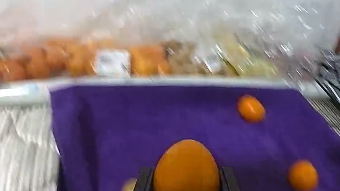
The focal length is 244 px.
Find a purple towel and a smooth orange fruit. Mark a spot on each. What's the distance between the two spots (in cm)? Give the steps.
Purple towel: at (150, 130), depth ≈ 28.4 cm
Smooth orange fruit: at (186, 180), depth ≈ 10.1 cm
Offset across the image ≈ 4.2 cm
Depth offset = 28.4 - 10.1 = 18.3 cm
Distance = sqrt(offset across the image^2 + depth offset^2) = sqrt(4.2^2 + 18.3^2) = 18.8 cm
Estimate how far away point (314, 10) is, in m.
0.524
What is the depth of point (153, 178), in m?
0.109
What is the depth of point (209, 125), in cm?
30.9
